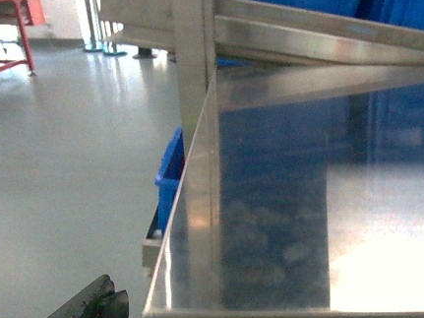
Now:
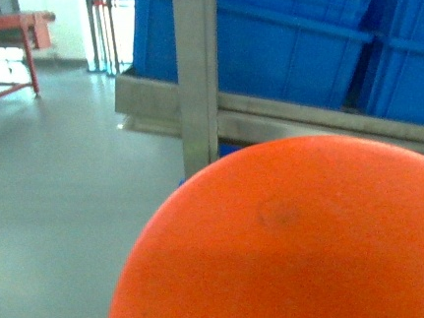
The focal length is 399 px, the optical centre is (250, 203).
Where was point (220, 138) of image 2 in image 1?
[218, 45]
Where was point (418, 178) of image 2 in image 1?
moved
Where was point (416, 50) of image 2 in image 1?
out of view
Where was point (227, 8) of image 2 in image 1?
out of view
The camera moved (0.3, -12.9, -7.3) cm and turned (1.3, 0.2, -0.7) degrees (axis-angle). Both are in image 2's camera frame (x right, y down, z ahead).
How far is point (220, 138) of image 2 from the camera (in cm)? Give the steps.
Same point in image 1: (218, 45)
Lens distortion: small
Corrected for the turn = (218, 45) rotated by (-1.3, -0.2, 0.7) degrees = (219, 55)
Disparity in y = 55 - 138 = -83 px
Pixels from centre = 55 - 203 = -148 px
Depth = (focal length · move down - pixels from centre · move ahead) / disparity = (399 · (-12.9) - (-148) · (-7.3)) / (-83) = (-5147.1 - 1080.4) / (-83) = -6227.5 / (-83) = 75.0 cm
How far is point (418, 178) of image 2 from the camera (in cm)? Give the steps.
Same point in image 1: it moved, so can't triangulate
Depth by eye ≈ 7.7 cm
